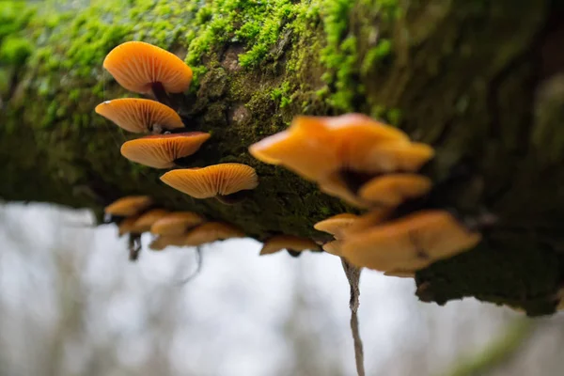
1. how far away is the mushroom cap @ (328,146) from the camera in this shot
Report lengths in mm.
about 168 mm
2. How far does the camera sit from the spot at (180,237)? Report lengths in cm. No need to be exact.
about 28 cm
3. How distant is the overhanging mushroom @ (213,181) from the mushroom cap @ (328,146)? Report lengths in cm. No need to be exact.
about 7 cm
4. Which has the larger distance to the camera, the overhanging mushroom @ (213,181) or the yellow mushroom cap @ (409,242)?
the overhanging mushroom
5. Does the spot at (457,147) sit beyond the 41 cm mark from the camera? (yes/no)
no
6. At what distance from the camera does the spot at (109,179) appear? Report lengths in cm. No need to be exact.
about 29 cm
